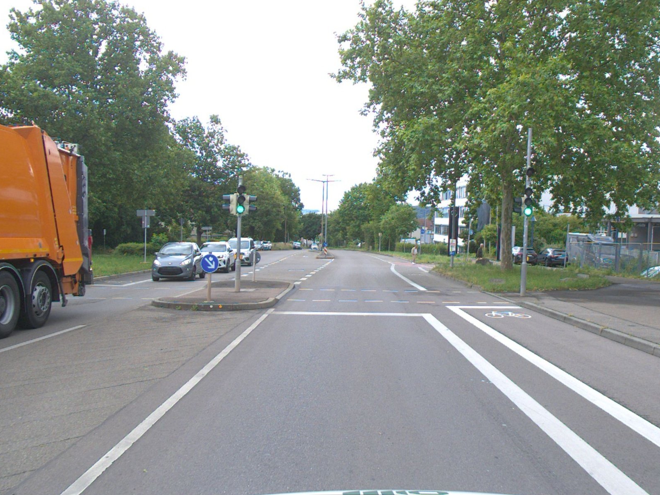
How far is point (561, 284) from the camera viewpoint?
2274 cm

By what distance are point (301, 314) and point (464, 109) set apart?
1323 cm

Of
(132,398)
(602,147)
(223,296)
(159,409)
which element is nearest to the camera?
(159,409)

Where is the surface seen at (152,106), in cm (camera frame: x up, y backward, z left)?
(865, -4355, 1144)

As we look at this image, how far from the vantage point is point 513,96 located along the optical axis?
2097 centimetres

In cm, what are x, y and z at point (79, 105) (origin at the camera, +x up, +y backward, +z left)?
(754, -3769, 1386)

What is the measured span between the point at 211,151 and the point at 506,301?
6601 cm

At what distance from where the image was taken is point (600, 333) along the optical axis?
1147 cm

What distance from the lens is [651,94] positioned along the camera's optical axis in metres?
27.7

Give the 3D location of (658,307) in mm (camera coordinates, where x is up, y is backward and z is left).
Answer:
(-1350, -15406, -7746)

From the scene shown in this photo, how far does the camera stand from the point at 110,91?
4190 centimetres

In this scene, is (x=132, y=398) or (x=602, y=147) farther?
(x=602, y=147)

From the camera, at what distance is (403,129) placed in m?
28.5

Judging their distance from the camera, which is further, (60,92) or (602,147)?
(60,92)

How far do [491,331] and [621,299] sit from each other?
821cm

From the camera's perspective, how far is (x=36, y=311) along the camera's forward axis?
11.9 meters

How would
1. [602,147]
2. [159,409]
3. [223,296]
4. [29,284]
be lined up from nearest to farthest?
[159,409] → [29,284] → [223,296] → [602,147]

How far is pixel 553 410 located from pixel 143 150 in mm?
40544

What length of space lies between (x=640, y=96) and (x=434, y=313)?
61.8 ft

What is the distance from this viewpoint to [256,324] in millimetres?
12558

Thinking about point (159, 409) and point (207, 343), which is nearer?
point (159, 409)

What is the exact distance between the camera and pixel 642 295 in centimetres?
1972

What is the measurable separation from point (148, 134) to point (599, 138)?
2850 centimetres
